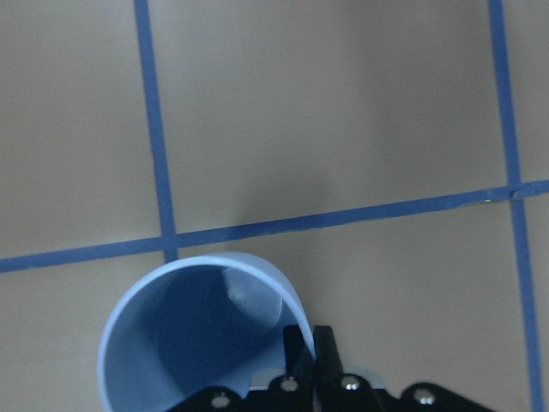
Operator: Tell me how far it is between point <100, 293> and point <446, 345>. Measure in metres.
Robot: Around 0.243 metres.
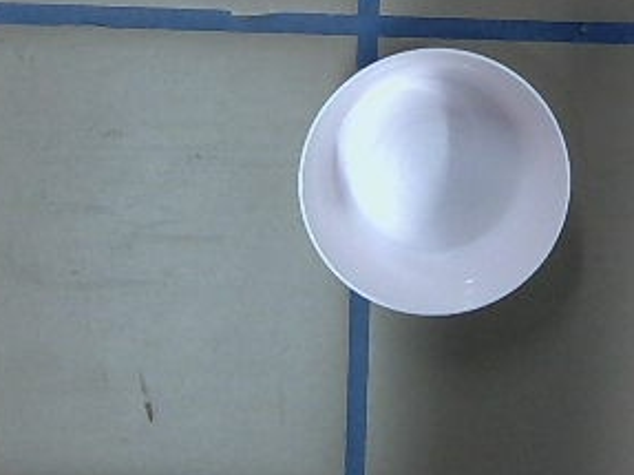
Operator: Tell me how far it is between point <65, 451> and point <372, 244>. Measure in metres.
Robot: Around 0.189 metres.
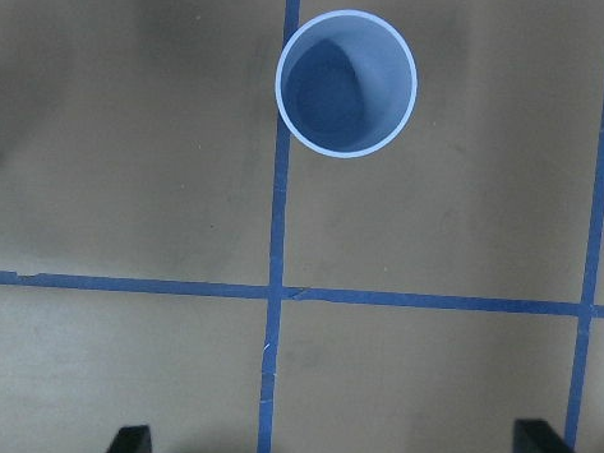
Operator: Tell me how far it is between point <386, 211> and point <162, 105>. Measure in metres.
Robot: Around 0.179 metres.
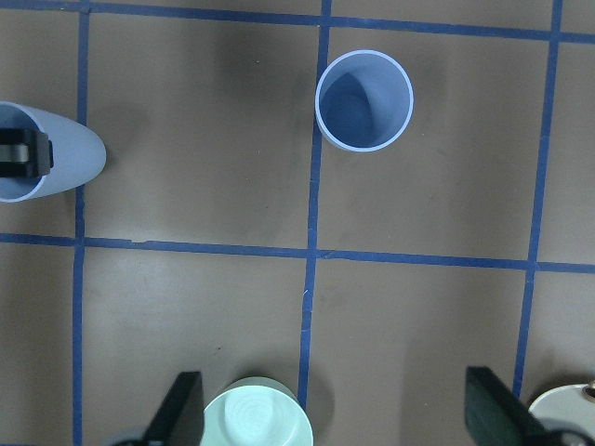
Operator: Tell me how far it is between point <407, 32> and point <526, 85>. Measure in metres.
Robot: Around 0.134 metres.
